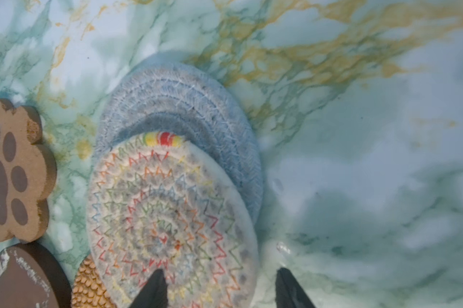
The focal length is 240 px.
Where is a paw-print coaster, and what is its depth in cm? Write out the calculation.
Pixel: (11, 162)
Endpoints: (11, 237), (13, 107)
Span in pixels = sqrt((13 - 11)**2 + (237 - 107)**2) = 130 px
Physical span ~ 10.4 cm
Depth = focal length * physical span / span in pixels = 240 * 10.4 / 130 = 19.2 cm
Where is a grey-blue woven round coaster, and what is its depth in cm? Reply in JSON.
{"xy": [170, 98], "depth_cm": 12.6}
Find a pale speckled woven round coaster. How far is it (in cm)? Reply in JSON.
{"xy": [168, 215], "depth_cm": 12.4}
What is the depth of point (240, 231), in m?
0.10
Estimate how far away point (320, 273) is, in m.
0.10
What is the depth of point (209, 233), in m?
0.11
